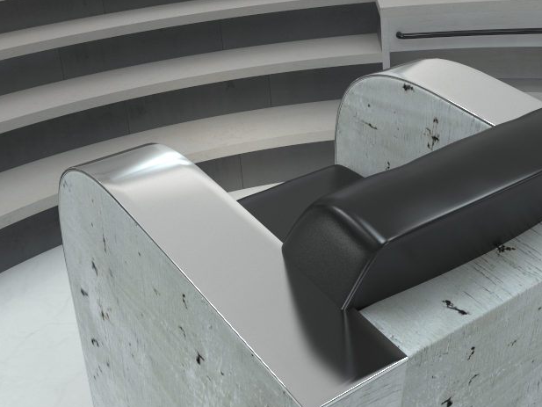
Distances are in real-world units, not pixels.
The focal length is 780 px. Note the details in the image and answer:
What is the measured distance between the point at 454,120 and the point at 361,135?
274mm

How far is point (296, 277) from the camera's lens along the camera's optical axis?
3.38 feet

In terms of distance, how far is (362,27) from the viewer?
328 centimetres

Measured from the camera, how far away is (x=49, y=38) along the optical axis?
118 inches

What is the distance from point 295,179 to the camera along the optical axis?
66.0 inches

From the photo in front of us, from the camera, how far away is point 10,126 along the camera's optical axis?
2624 millimetres

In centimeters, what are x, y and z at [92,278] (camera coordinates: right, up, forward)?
(-31, -13, 135)

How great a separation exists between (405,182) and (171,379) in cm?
47

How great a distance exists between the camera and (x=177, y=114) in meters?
2.95

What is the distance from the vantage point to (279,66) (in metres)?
2.98

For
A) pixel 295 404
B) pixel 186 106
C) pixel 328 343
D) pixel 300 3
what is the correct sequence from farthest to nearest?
pixel 300 3 → pixel 186 106 → pixel 328 343 → pixel 295 404

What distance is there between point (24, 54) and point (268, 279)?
223cm

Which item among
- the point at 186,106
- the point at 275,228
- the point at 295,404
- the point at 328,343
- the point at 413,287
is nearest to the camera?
the point at 295,404

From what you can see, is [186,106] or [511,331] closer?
[511,331]

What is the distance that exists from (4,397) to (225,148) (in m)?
1.19

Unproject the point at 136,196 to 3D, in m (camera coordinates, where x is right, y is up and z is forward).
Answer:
(-0.20, 0.01, 1.15)

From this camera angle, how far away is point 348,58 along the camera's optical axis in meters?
2.99

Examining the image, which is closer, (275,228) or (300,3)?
(275,228)

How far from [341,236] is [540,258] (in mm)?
342

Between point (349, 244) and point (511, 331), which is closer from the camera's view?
point (349, 244)

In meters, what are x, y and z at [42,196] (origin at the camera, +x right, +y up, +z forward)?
(-0.72, 0.02, 2.42)

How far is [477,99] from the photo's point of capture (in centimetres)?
146

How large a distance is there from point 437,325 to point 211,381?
0.30 m
